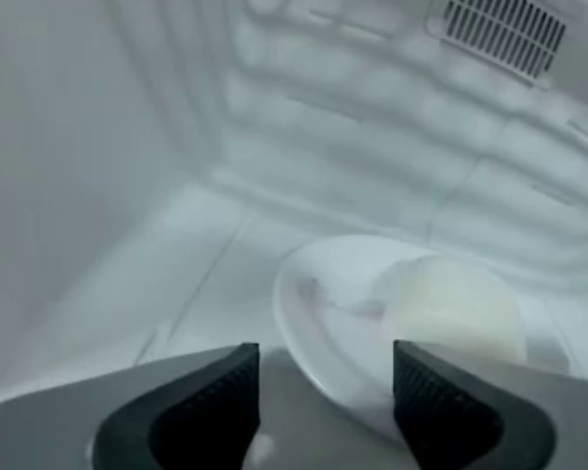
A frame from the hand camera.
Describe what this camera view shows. The view looks into a pale, ribbed compartment, which may be the inside of a fridge or freezer, with a slotted vent high on the right. A white dish sits on the floor of the compartment with a rounded, cream-white item on it. Two dark gripper fingers reach in from the bottom of the picture.
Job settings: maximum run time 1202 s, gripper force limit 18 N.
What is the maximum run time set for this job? 1202 s
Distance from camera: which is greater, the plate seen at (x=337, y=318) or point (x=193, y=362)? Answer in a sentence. Between the plate seen at (x=337, y=318) and point (x=193, y=362), the object deeper in the scene is the plate seen at (x=337, y=318).
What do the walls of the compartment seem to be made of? Smooth, pale plastic
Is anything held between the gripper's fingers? No, the fingers are open and don't appear to be holding anything.
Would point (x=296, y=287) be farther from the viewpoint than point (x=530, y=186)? No.
